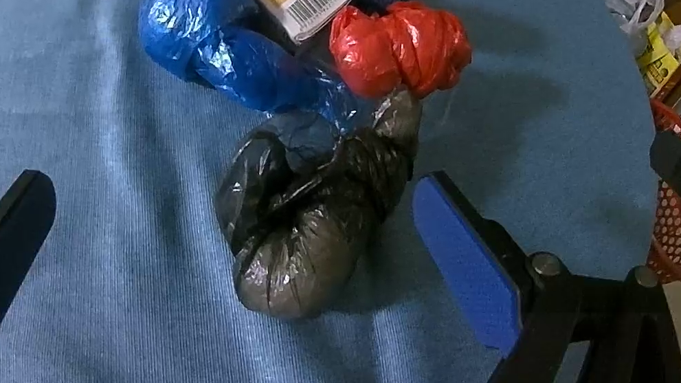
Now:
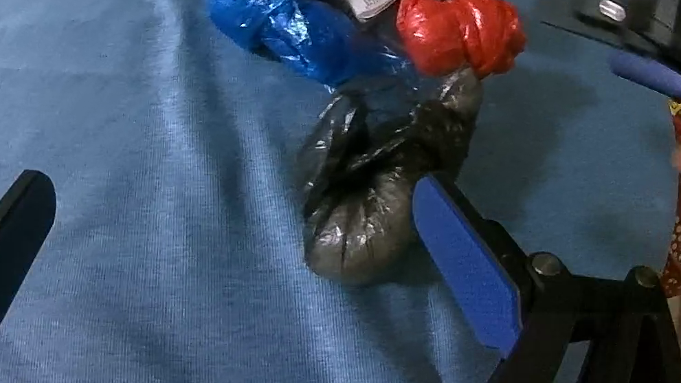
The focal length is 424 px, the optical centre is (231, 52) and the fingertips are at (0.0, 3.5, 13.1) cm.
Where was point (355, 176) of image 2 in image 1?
[279, 214]
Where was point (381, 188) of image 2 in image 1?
[304, 226]
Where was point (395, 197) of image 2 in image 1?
[317, 236]
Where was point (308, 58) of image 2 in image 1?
[237, 89]
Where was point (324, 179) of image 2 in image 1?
[248, 218]
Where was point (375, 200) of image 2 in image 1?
[298, 239]
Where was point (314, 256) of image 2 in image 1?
[242, 294]
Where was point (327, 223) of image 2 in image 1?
[251, 263]
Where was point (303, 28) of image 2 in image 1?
[227, 61]
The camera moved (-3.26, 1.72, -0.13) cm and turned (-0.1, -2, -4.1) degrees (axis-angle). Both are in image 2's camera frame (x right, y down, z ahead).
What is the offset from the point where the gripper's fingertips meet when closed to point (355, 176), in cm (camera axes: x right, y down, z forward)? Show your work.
Same point in image 1: (279, 214)
Lens distortion: too large to triangulate
Depth ≈ 17.4 cm
Right of the camera ≈ 5.4 cm
Down from the camera ≈ 5.4 cm
Offset = (right, down, depth) − fingertips = (5.4, 5.4, 17.4) − (0.0, 3.5, 13.1) = (5.4, 1.9, 4.3) cm
Between the fingers? no
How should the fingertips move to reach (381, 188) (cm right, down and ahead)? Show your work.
Same point in image 1: (304, 226)
Lens distortion: too large to triangulate
Depth ≈ 16.6 cm
Right of the camera ≈ 6.4 cm
Down from the camera ≈ 5.8 cm
Offset = (right, down, depth) − fingertips = (6.4, 5.8, 16.6) − (0.0, 3.5, 13.1) = (6.4, 2.3, 3.5) cm
Between the fingers? no
